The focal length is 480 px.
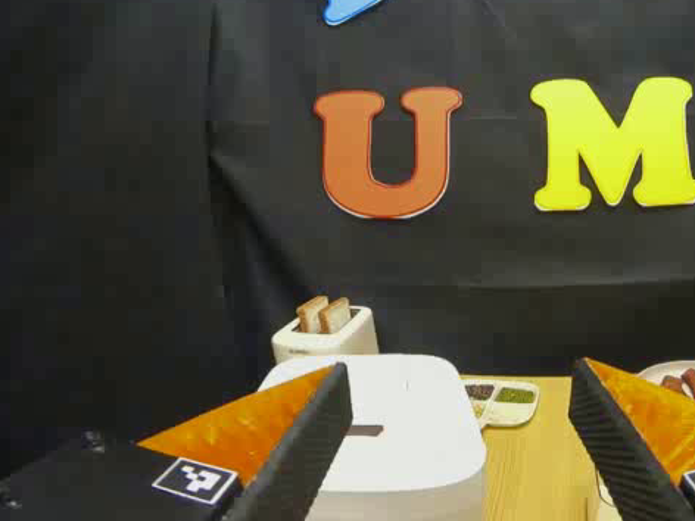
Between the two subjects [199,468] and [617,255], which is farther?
[617,255]

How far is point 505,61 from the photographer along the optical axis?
0.84 meters

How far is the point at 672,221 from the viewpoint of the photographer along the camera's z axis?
0.78 meters

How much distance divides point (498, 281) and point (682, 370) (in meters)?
0.43

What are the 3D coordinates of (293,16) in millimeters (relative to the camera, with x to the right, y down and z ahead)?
(-161, -632, 976)

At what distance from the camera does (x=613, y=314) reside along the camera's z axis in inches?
33.64

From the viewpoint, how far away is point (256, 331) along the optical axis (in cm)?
116.4

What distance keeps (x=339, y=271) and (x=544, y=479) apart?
2.083 ft

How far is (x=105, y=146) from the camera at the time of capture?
0.87 meters

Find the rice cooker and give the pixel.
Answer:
[395,451]

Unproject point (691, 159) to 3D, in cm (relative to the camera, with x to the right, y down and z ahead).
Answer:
(67.9, -20.5, 73.5)

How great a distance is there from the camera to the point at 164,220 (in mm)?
1000

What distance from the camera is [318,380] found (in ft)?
0.49

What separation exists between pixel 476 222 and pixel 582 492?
62.1cm

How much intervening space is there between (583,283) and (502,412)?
35.2 centimetres

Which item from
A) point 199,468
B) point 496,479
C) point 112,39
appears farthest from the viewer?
point 112,39

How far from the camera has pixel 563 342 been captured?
90.5cm

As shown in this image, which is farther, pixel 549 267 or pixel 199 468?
pixel 549 267
